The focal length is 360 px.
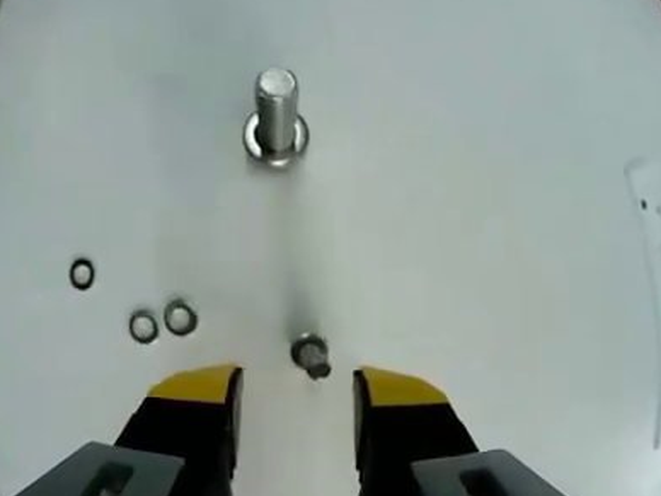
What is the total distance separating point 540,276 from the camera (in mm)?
214

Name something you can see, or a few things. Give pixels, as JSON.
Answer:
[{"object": "small bolt", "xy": [309, 353]}, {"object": "ring", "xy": [273, 142]}]

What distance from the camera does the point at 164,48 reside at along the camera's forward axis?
0.674 ft

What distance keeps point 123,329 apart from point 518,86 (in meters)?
0.324

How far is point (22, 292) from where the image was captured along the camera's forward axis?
165 millimetres

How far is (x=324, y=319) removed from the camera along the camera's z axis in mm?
191

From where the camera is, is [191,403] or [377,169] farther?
[377,169]

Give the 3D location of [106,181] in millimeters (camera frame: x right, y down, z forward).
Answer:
(-134, -38, 185)

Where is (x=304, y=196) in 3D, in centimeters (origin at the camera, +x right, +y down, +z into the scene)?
(-1.5, -2.8, 20.0)

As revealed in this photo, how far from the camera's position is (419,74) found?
0.227 m

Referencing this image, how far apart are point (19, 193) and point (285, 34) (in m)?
0.216

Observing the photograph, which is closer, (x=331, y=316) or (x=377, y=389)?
(x=377, y=389)

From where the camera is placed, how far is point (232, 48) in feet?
0.694

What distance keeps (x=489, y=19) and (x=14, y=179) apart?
40.1cm

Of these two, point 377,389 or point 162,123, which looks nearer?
point 377,389

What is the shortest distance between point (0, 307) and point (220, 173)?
175 millimetres

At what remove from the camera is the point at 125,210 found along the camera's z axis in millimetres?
184

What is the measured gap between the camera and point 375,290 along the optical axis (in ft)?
0.647
